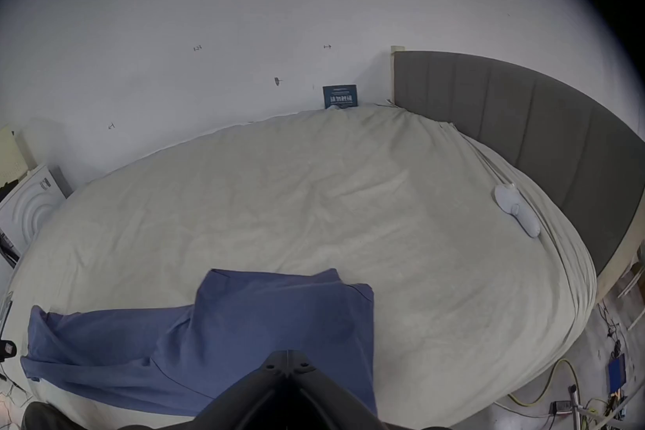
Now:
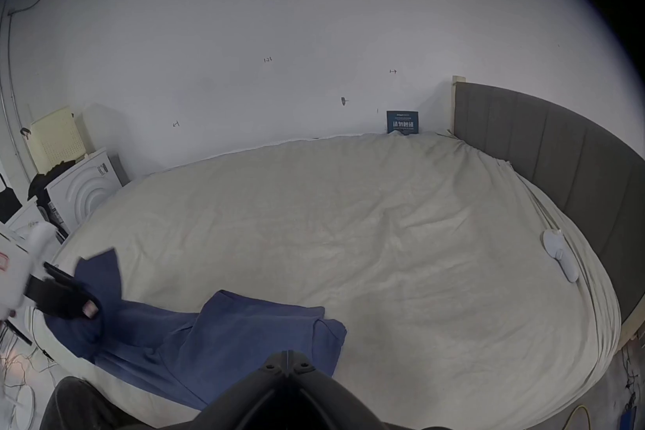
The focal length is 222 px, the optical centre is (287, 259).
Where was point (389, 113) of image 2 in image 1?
[325, 89]
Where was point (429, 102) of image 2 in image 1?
[367, 74]
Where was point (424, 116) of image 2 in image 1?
[363, 88]
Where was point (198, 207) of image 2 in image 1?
[129, 208]
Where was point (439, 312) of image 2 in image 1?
[375, 284]
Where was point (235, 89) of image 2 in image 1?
[167, 83]
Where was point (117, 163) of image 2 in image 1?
[59, 175]
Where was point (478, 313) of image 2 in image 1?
[423, 280]
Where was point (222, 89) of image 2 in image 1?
[154, 83]
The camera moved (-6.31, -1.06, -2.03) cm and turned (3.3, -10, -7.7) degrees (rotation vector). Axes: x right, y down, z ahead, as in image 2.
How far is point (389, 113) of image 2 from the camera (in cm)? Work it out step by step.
Same point in image 1: (325, 89)
Lens distortion: too large to triangulate
Depth ~ 91.5 cm
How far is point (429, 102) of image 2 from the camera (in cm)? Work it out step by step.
Same point in image 1: (367, 74)
Lens distortion: too large to triangulate
Depth ~ 81.2 cm
